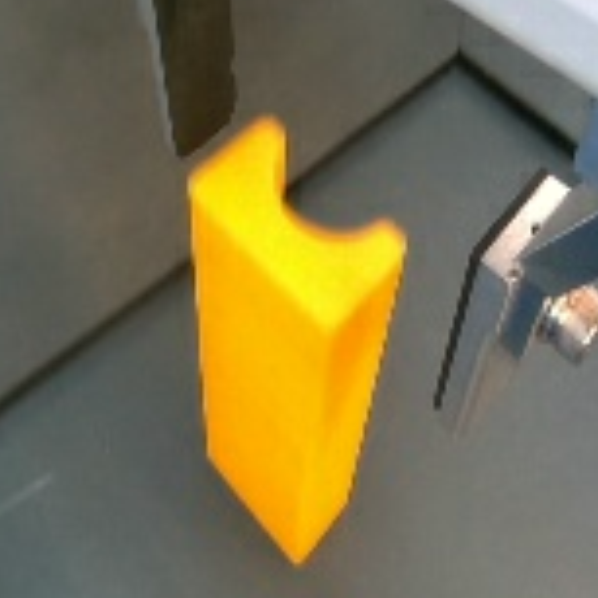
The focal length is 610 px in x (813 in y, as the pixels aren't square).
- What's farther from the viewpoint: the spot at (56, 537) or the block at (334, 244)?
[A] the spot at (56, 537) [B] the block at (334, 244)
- [A] the spot at (56, 537)
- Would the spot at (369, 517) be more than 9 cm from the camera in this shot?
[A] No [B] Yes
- [B] Yes
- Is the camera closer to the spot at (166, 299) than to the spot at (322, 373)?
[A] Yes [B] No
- [B] No
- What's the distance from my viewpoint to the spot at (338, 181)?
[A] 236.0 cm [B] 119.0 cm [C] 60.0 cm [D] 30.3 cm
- [D] 30.3 cm
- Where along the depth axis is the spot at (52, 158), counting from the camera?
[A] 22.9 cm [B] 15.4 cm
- [A] 22.9 cm
